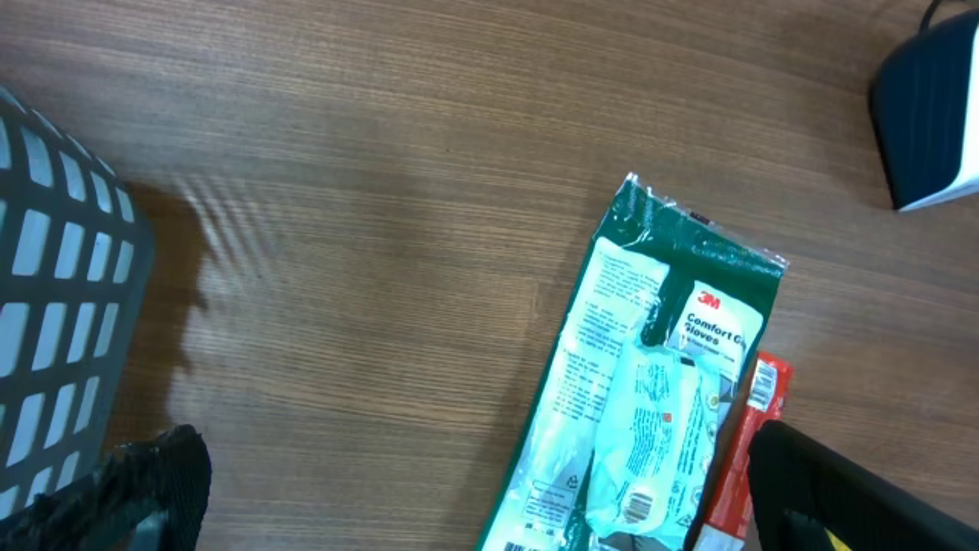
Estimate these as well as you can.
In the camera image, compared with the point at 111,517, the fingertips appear higher.
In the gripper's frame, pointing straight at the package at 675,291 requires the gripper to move down.
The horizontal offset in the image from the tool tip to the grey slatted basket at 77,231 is 171 millimeters left.
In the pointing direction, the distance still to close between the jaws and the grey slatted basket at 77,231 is 120 millimeters.
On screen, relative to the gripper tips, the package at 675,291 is higher.
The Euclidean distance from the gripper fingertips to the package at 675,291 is 261 millimeters.
